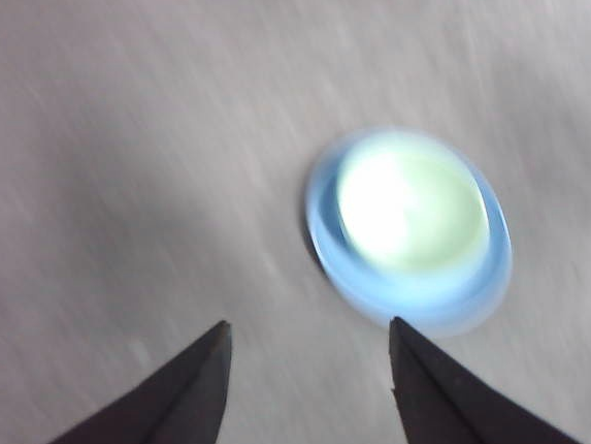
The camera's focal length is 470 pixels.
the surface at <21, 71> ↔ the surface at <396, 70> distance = 39.0 centimetres.
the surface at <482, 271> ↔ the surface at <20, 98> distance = 45.8 centimetres.
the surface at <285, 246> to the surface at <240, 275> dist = 4.9 centimetres.
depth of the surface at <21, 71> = 44.6 centimetres.
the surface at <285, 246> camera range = 42.9 centimetres.
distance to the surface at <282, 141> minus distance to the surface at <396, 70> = -7.4 centimetres.
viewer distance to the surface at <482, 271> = 44.7 centimetres.
